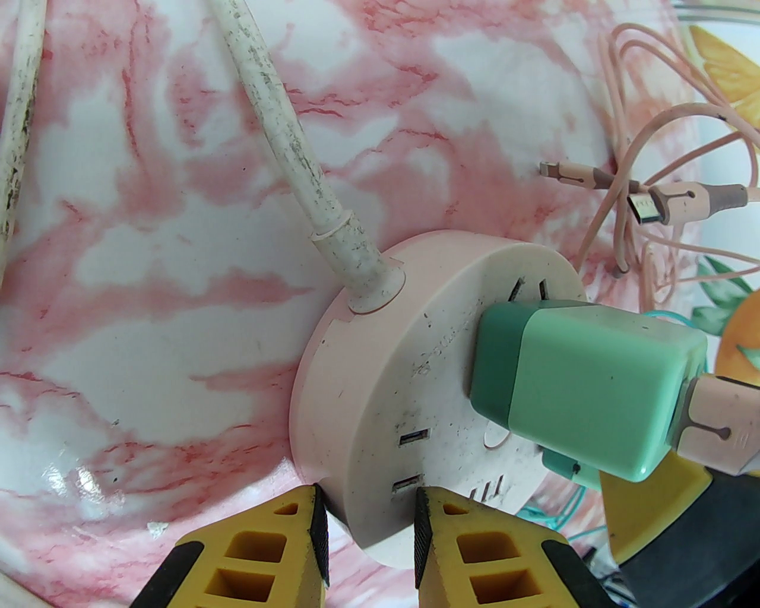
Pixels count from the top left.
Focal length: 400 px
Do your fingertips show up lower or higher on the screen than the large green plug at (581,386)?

Lower

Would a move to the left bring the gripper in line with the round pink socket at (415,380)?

No

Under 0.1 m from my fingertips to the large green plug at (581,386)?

Yes

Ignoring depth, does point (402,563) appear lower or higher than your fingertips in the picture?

Lower

